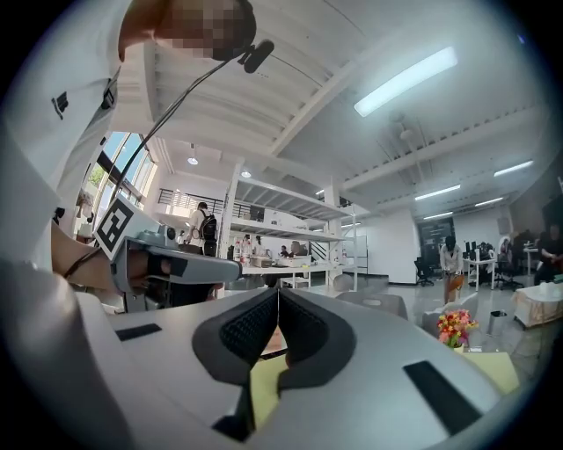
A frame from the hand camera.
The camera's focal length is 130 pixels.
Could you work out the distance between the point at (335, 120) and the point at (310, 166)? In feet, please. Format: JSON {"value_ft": 3.6}
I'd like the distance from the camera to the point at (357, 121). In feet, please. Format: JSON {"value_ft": 4.9}
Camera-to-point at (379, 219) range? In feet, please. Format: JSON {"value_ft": 16.5}
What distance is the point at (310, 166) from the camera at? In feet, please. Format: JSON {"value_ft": 8.5}
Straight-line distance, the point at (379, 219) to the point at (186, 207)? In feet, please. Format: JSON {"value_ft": 32.4}
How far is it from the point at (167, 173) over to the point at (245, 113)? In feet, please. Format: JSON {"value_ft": 26.2}
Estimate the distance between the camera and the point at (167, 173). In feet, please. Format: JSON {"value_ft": 20.8}
